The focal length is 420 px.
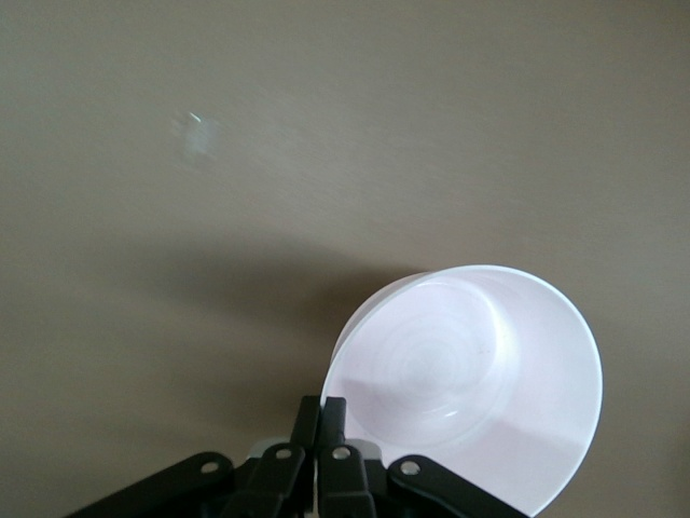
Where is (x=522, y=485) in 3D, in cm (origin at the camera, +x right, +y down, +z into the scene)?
(7.4, 9.5, 17.7)

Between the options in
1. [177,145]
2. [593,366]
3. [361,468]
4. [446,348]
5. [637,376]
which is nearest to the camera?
[361,468]

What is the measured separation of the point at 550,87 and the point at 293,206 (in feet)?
0.535

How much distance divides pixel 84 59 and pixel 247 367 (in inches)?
7.60

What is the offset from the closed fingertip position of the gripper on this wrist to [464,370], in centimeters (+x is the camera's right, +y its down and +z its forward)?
(6.9, -0.8, 4.9)

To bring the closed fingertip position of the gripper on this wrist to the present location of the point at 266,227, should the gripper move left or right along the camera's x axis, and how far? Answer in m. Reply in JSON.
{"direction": "left", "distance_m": 0.036}

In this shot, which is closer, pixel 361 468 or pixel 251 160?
pixel 361 468

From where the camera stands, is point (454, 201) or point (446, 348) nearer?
point (446, 348)

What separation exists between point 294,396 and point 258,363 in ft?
0.100

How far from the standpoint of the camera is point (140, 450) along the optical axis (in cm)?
25.2

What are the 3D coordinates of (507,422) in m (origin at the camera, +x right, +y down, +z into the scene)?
(0.076, 0.076, 0.199)

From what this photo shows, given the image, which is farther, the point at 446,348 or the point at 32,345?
the point at 32,345

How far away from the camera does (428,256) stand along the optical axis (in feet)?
0.810

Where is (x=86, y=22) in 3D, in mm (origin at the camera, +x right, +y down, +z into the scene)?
(-141, -130, 223)

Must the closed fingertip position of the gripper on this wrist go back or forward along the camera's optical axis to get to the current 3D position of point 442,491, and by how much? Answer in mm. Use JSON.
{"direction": "back", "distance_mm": 65}

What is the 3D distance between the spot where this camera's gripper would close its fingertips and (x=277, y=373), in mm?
93

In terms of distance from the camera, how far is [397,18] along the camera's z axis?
0.757ft

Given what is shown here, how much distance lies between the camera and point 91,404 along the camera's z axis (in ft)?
0.809

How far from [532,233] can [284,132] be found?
15.7 cm

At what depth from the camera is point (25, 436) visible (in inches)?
9.73

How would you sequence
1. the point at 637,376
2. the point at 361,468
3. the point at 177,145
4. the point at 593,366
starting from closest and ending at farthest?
the point at 361,468 < the point at 593,366 < the point at 177,145 < the point at 637,376

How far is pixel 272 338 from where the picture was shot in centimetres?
24.8

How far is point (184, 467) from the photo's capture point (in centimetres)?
10.8

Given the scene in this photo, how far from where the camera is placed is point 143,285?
24.0cm

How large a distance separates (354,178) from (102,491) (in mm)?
243

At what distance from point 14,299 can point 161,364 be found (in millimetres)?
90

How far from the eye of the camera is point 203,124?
232 millimetres
